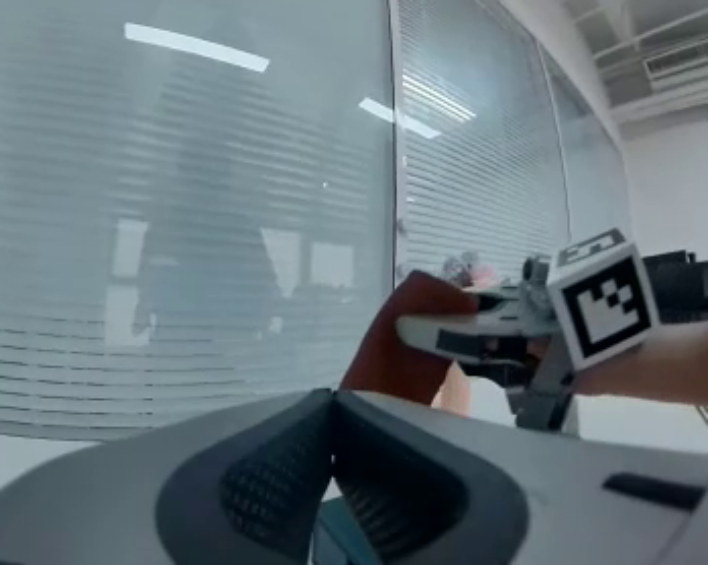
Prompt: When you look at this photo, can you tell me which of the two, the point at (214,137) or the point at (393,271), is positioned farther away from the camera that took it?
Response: It would be the point at (393,271).

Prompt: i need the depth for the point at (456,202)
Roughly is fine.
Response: Depth: 76 centimetres.

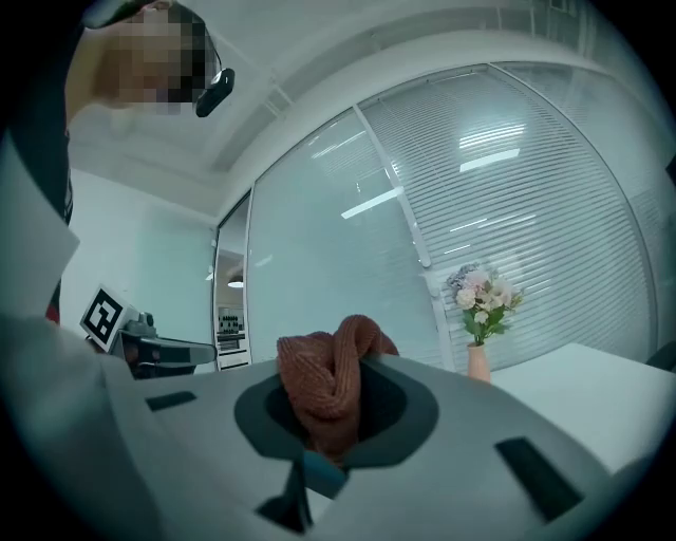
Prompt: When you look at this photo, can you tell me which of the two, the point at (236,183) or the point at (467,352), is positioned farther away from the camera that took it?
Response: It would be the point at (236,183).

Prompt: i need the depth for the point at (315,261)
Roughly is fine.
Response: Depth: 76 centimetres.

